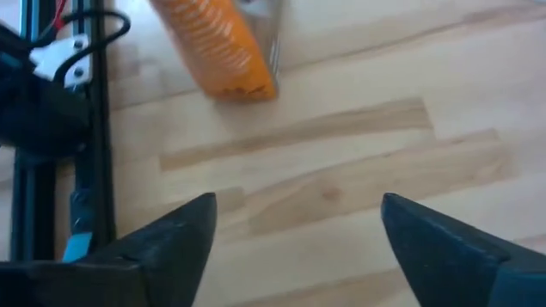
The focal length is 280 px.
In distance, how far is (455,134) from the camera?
0.755ft

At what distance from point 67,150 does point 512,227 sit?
35.9 centimetres

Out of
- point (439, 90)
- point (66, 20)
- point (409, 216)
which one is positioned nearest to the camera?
point (409, 216)

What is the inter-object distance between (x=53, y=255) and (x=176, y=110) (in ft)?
0.514

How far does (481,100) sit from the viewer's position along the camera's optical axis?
0.235 metres

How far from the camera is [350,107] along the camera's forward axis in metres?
0.246

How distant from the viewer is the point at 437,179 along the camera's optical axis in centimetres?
22.2

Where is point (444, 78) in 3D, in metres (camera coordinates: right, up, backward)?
(0.151, 0.066, -0.244)

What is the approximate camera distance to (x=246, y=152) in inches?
9.66

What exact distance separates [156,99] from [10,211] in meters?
0.157

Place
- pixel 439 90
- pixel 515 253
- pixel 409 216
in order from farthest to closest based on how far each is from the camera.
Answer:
pixel 439 90
pixel 409 216
pixel 515 253

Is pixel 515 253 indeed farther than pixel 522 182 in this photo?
No

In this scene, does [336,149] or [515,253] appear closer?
[515,253]

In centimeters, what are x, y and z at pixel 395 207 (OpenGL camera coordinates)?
(4.2, -1.9, -9.6)

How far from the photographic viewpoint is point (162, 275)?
0.219ft

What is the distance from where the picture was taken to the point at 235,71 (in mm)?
193

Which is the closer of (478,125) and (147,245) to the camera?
(147,245)

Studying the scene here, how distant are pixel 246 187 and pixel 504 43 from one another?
0.263 meters

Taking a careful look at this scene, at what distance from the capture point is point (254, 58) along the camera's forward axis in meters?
0.187

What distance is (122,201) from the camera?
24.2cm

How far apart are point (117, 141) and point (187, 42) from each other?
0.149 metres

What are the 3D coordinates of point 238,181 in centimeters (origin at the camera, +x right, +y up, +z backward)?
(-2.9, -2.4, -24.0)

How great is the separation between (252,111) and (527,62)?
24.5cm
